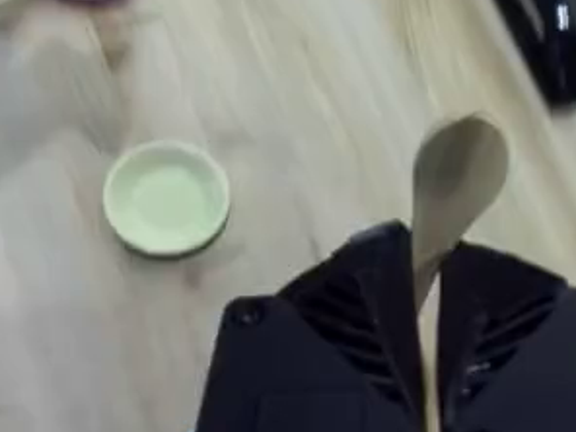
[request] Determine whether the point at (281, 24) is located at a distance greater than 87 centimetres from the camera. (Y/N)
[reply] N.
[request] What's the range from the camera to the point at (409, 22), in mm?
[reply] Approximately 596 millimetres.
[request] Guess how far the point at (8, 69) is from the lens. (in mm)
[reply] Approximately 522 millimetres.
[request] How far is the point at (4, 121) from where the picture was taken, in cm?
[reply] Approximately 50.9 centimetres.
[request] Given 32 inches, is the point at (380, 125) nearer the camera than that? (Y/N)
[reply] Y.
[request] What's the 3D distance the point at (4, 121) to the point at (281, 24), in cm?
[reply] Approximately 20.9 centimetres.
